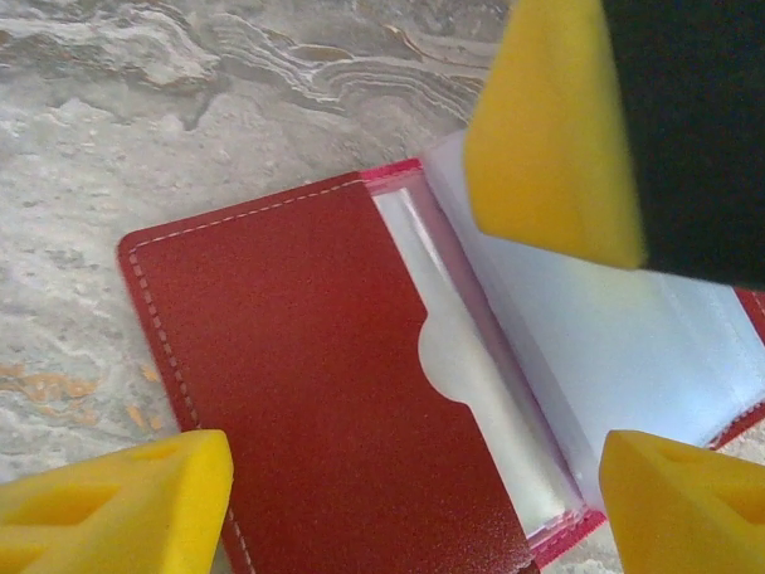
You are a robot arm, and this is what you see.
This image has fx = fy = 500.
hand lateral shift for the red card holder at pixel (281, 310) (millimeters) = left 31
Image up/down needed from the gripper axis for the red card holder at pixel (281, 310) = up
the red card holder at pixel (281, 310) along-axis offset from the gripper tips (millimeters) = 29
